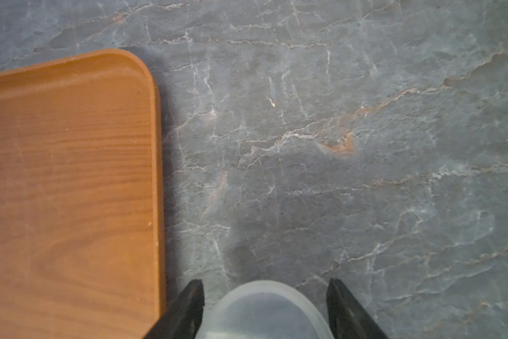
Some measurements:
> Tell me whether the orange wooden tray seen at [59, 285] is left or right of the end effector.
left
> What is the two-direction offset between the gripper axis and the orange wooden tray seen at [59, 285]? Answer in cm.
11.9 cm to the left and 2.3 cm down
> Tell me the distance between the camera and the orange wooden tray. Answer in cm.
12.5 cm
